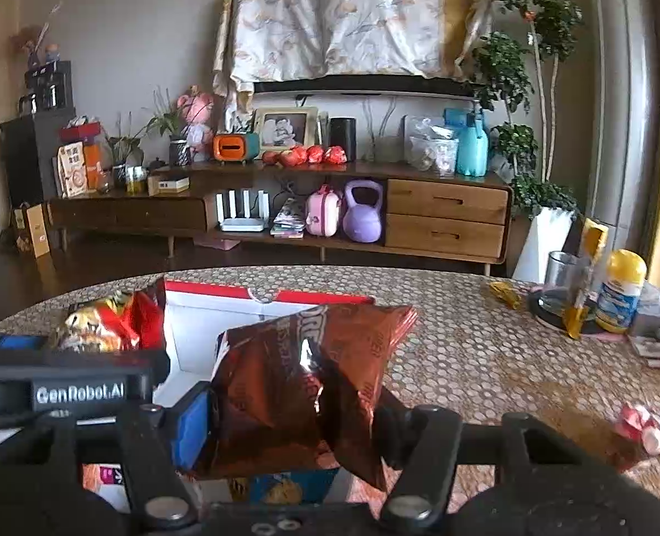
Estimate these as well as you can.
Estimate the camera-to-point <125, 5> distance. ~181 cm
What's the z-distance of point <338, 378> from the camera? ~11 cm
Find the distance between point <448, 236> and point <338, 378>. ~158 cm
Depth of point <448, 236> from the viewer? ~161 cm
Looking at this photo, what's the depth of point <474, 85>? ~150 cm
